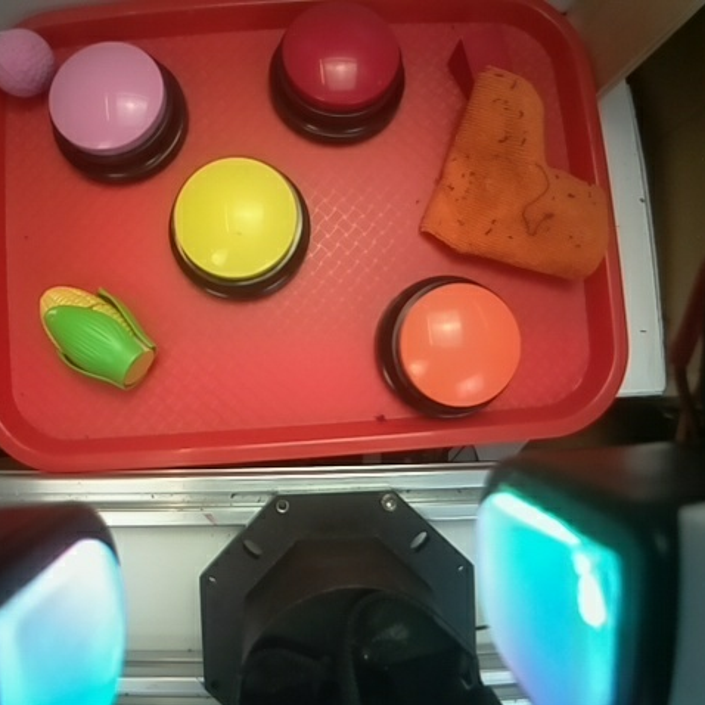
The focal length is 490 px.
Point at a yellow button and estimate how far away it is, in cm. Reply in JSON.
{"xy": [238, 213], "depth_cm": 26.8}
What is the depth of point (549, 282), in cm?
30.7
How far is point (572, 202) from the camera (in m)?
0.280
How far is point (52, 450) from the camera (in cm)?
28.7
